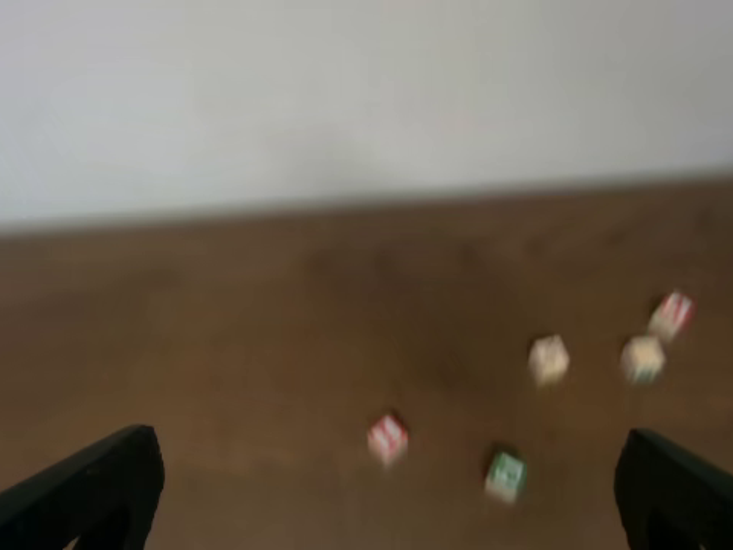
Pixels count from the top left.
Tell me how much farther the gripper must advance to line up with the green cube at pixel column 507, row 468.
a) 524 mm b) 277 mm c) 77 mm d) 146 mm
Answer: b) 277 mm
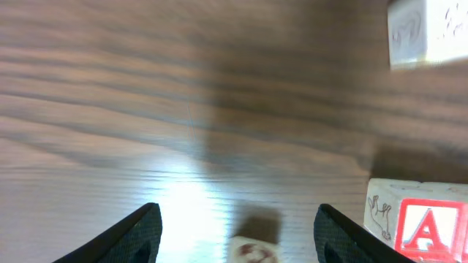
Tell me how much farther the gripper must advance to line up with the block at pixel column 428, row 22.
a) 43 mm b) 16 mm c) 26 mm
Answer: a) 43 mm
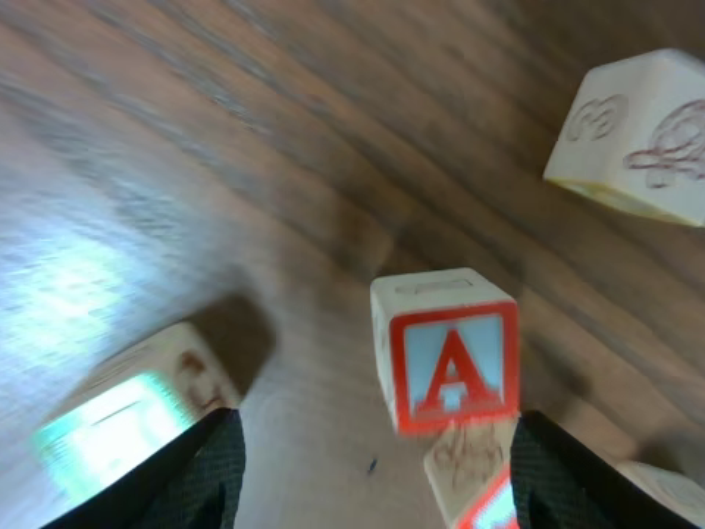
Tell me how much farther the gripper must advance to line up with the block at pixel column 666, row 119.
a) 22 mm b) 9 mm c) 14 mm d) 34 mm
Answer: d) 34 mm
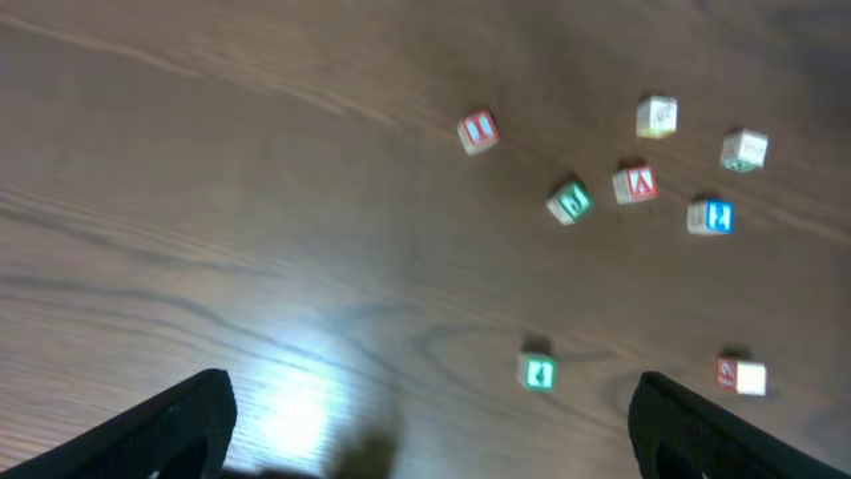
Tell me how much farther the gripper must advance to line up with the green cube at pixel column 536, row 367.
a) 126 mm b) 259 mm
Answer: b) 259 mm
